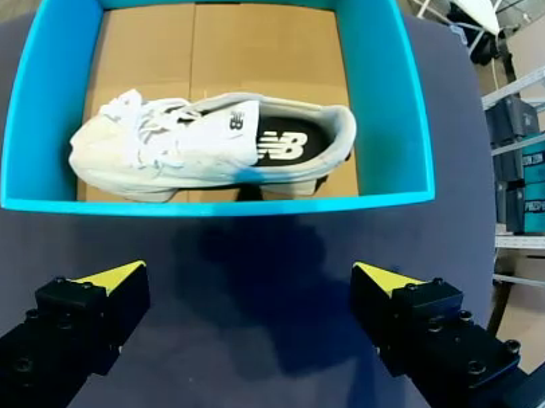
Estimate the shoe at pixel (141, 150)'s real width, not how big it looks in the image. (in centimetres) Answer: 8 centimetres.
